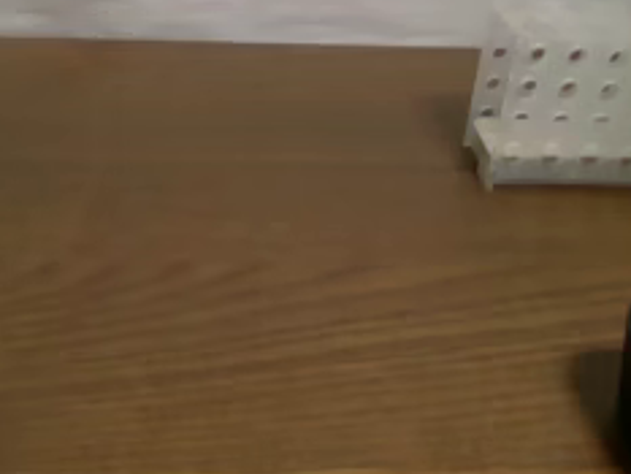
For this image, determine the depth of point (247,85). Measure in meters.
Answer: Around 0.572 meters.
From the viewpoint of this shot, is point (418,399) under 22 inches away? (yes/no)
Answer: Yes
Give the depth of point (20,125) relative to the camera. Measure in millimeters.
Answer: Its depth is about 503 millimeters.
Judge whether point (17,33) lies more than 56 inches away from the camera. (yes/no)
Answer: No
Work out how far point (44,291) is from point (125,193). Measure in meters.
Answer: 0.086 meters
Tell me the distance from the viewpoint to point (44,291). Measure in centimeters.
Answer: That's 38.6 centimeters.
